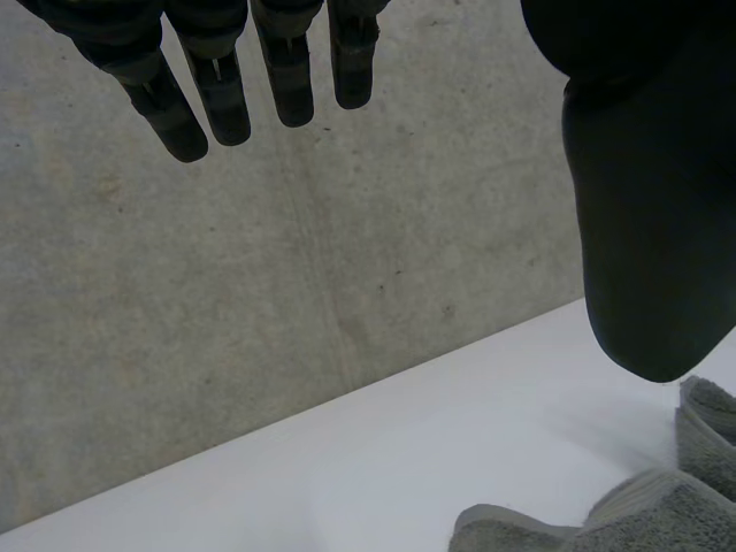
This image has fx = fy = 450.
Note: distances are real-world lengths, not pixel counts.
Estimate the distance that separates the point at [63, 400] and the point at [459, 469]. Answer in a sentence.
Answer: Between the point at [63, 400] and the point at [459, 469], the distance is 53 centimetres.
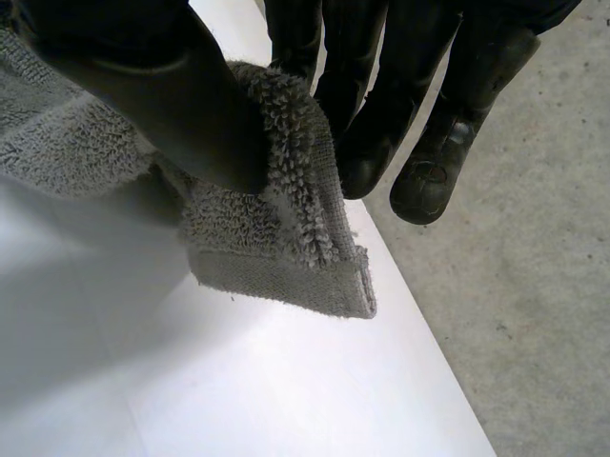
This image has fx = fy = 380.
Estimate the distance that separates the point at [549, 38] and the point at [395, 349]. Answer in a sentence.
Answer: Between the point at [549, 38] and the point at [395, 349], the distance is 50 centimetres.
